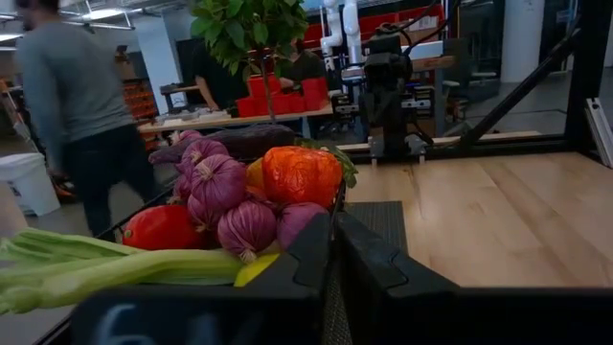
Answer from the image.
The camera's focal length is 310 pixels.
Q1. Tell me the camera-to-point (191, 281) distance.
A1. about 9.8 inches

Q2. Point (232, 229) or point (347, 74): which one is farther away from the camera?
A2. point (347, 74)

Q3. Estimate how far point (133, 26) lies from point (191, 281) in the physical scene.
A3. about 234.3 inches

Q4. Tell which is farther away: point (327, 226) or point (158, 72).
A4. point (158, 72)

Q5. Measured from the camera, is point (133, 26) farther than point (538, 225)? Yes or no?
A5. yes

